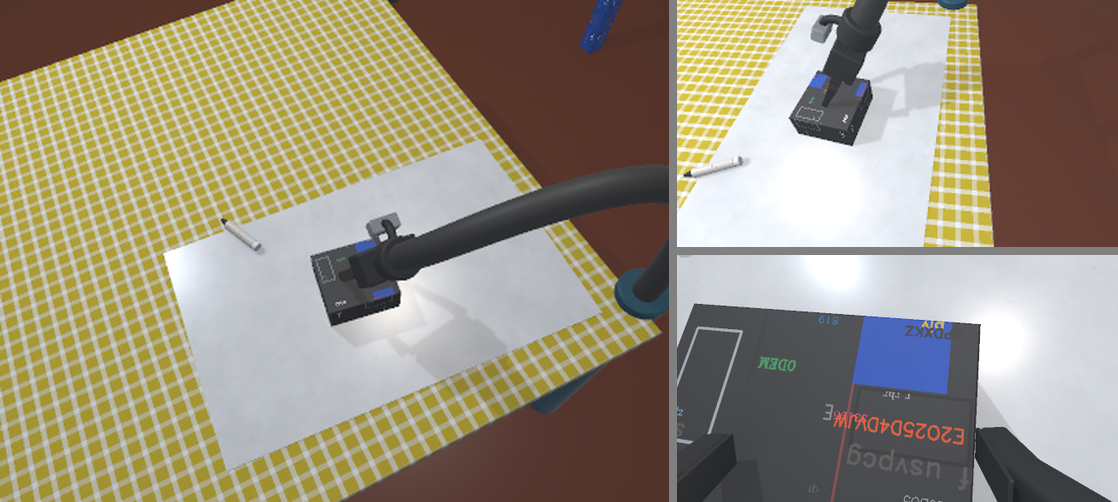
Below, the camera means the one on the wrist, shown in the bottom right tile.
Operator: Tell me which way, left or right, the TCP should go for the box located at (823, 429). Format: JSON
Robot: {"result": "left"}
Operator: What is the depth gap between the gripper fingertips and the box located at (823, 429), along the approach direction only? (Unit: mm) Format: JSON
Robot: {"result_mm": 6}
